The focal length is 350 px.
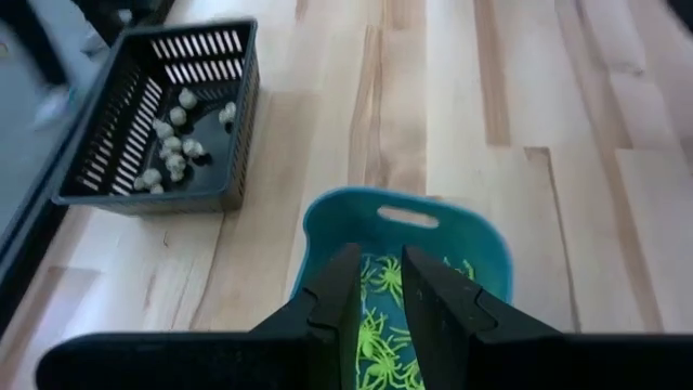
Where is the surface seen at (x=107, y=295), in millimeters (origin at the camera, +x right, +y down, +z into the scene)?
(-163, 65, 234)

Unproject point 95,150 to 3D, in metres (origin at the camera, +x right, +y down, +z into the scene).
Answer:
(-0.174, -0.033, 0.239)

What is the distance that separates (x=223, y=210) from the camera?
24.6 cm

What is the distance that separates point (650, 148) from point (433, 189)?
154 mm

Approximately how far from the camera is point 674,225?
8.53 inches

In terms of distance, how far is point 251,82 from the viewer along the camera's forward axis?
271mm

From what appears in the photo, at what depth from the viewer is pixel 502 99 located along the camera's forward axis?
0.28 m

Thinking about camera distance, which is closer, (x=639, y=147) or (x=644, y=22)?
(x=639, y=147)

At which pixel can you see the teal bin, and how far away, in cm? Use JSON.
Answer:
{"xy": [325, 222], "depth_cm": 19.5}

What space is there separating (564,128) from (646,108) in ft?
0.21

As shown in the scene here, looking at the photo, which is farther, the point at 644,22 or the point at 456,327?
the point at 644,22

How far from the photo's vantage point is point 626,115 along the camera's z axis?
256mm

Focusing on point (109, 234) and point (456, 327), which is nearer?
point (456, 327)

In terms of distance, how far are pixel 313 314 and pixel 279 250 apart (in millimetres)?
178

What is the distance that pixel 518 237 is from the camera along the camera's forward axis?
0.22 m

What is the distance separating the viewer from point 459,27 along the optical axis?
31.6 centimetres

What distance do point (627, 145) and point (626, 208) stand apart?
0.05 m

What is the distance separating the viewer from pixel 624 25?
29.7 centimetres
